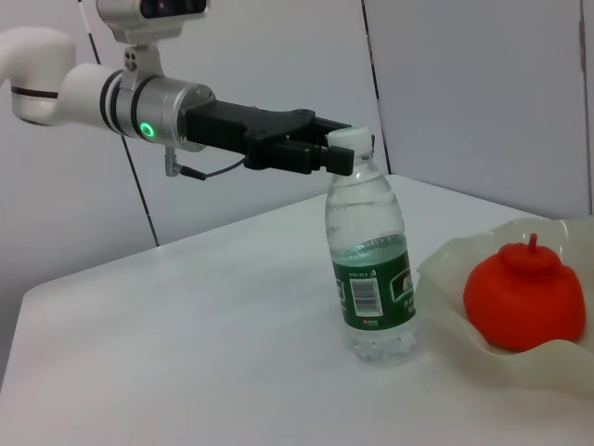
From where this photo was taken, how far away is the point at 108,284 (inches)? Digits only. 29.4
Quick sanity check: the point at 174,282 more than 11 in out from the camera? yes
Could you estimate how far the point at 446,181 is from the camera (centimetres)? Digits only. 82.8
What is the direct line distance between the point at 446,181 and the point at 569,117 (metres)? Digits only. 0.253
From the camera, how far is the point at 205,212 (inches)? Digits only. 35.1
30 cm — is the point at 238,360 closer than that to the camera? no
